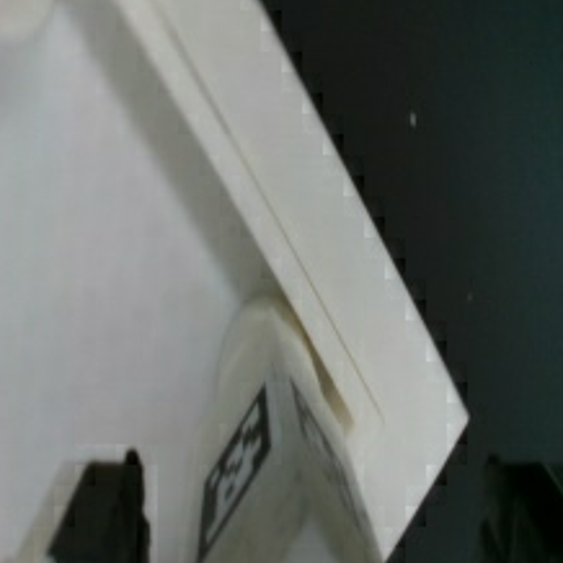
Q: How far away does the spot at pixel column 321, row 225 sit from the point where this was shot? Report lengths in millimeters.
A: ~119 millimetres
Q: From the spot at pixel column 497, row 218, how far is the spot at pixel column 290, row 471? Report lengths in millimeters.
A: ~119 millimetres
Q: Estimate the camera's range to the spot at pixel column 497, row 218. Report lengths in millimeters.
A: ~154 millimetres
